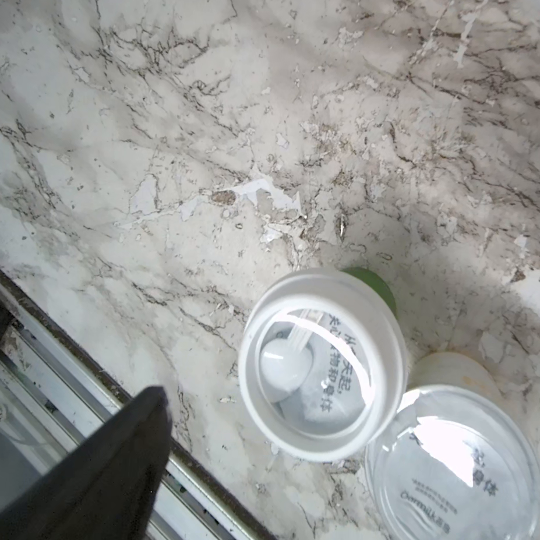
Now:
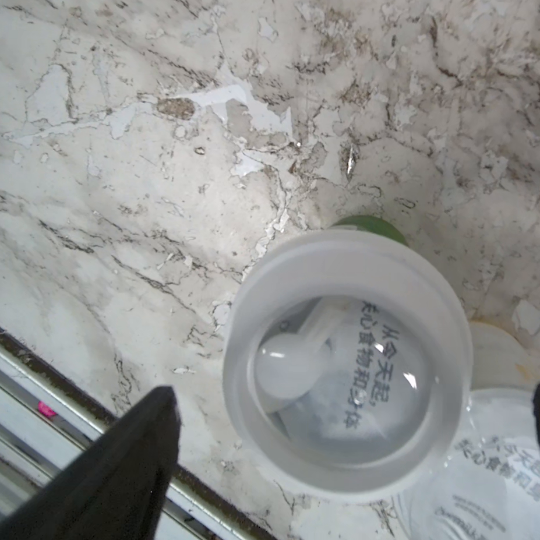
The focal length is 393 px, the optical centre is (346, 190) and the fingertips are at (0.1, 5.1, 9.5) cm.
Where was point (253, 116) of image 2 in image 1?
[274, 199]
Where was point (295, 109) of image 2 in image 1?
[302, 192]
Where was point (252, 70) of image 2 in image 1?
[273, 168]
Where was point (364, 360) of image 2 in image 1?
[335, 361]
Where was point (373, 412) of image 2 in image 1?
[339, 398]
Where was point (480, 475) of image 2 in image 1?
[434, 464]
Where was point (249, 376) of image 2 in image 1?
[257, 371]
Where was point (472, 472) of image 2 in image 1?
[426, 460]
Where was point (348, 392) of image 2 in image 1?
[324, 385]
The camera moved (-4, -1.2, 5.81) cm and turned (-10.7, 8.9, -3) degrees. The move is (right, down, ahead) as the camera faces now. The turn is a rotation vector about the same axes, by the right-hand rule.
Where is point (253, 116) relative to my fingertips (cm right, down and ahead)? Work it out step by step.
In image 1: (274, 199)
Lens distortion: small
Without the rotation = (274, 199) rotated by (10.7, -8.9, 3) degrees = (208, 118)
Shift in x = 208 - 253 = -45 px
Pixels from centre = 208 - 346 = -138 px
Depth = (focal length × move right - pixels from centre × move ahead) / shift = (393 × (-4) - (-138) × 5.81) / (-45) = (-1572 - (-801.78)) / (-45) = -770.22 / (-45) = 17.1 cm
Right of the camera ≈ -4.1 cm
Down from the camera ≈ -3.0 cm
Offset = (right, down, depth) - fingertips = (-4.1, -3.0, 17.1) - (0.1, 5.1, 9.5) = (-4.2, -8.1, 7.6) cm
Would the fingertips close on that exact spot? no
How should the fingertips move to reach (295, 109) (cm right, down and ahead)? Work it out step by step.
In image 1: (302, 192)
Lens distortion: small
Without the rotation = (302, 192) rotated by (10.7, -8.9, 3) degrees = (239, 113)
Shift in x = 239 - 295 = -56 px
Pixels from centre = 239 - 346 = -107 px
Depth = (focal length × move right - pixels from centre × move ahead) / shift = (393 × (-4) - (-107) × 5.81) / (-56) = (-1572 - (-621.67)) / (-56) = -950.33 / (-56) = 17.0 cm
Right of the camera ≈ -2.2 cm
Down from the camera ≈ -3.2 cm
Offset = (right, down, depth) - fingertips = (-2.2, -3.2, 17.0) - (0.1, 5.1, 9.5) = (-2.3, -8.3, 7.5) cm
Would the fingertips close on that exact spot? no
